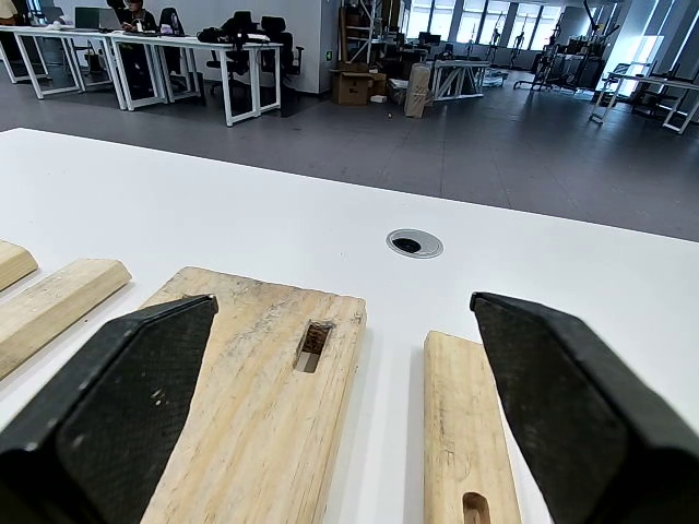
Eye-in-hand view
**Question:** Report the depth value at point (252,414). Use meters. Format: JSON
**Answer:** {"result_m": 0.153}

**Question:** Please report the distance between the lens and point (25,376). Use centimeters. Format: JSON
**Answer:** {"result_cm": 19.1}

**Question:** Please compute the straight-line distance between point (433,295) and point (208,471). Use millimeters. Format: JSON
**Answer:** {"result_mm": 199}

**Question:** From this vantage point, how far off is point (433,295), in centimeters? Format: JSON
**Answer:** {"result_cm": 27.3}

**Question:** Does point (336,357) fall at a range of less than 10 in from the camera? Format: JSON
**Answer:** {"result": true}

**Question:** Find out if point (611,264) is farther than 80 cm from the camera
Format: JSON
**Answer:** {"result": false}

